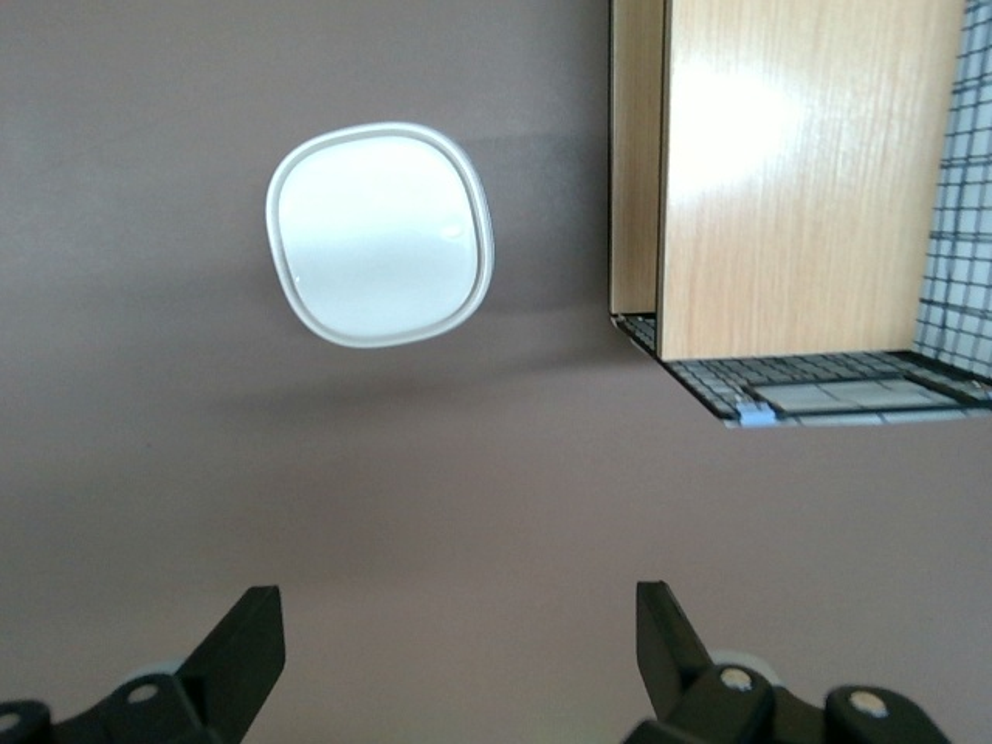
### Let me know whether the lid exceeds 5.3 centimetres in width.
yes

